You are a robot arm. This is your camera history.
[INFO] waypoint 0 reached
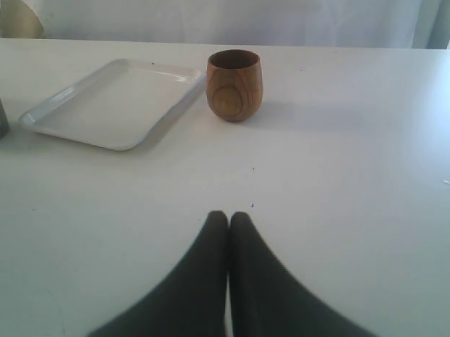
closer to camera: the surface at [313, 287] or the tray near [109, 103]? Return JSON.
{"answer": "surface at [313, 287]"}
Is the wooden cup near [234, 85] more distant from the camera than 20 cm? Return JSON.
{"answer": true}
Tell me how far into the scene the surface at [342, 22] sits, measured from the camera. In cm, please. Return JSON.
{"answer_cm": 70.8}
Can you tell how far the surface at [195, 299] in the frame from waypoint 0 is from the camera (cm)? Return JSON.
{"answer_cm": 7.0}
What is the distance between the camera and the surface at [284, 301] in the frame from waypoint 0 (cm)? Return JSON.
{"answer_cm": 7.0}
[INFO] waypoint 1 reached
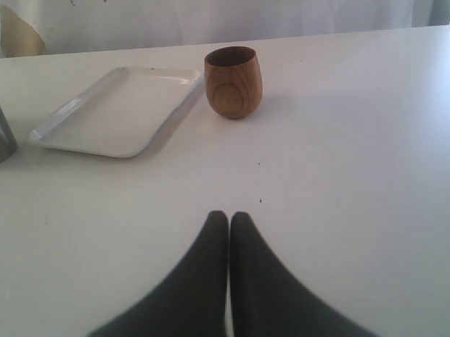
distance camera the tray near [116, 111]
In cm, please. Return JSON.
{"answer_cm": 54.1}
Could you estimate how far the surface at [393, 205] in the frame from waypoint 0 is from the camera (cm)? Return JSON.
{"answer_cm": 34.6}
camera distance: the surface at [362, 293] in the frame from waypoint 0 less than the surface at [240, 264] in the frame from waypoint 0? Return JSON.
{"answer": false}
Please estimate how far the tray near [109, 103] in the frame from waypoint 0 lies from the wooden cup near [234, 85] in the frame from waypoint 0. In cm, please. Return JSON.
{"answer_cm": 21.0}
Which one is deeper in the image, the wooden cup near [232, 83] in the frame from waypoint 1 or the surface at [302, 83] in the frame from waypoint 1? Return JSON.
{"answer": "surface at [302, 83] in the frame from waypoint 1"}
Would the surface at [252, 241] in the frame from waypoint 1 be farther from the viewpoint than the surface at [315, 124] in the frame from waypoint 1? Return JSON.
{"answer": false}
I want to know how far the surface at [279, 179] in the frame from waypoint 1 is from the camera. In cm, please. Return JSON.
{"answer_cm": 37.2}
